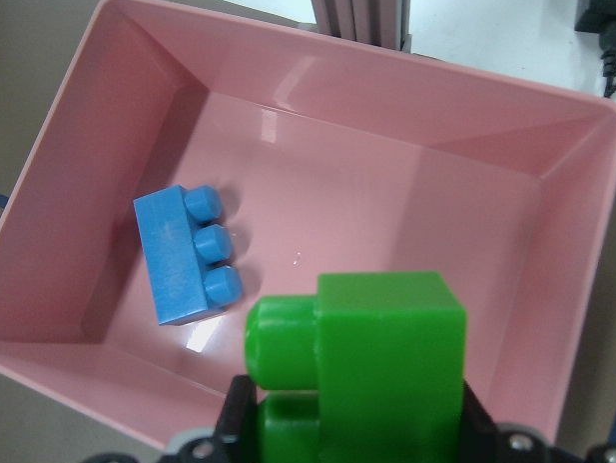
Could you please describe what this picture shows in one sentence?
A black gripper holds a green toy block above a pink bin that has a blue toy block with three studs lying inside it.

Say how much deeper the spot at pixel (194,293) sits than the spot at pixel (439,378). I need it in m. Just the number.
0.203

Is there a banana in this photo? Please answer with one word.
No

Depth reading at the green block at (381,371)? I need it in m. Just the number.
0.117

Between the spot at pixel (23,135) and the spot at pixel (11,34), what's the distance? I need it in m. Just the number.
0.110

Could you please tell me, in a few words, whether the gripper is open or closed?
Closed around an object

